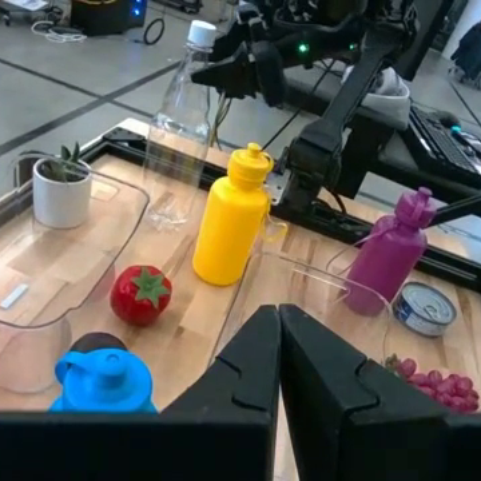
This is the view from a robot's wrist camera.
In the photo, is the blue bottle at pixel (104, 374) right or left of the cap at pixel (250, 166)?
=> Left.
Quick check: is the cap at pixel (250, 166) more than 0.9in wide? (yes/no)
=> Yes.
Tell me whether the cap at pixel (250, 166) needs to go down or up in the image to reach the blue bottle at pixel (104, 374).
=> Down.
Tell me whether the cap at pixel (250, 166) has to head closer to the camera or farther from the camera to reach the blue bottle at pixel (104, 374).
=> Closer.
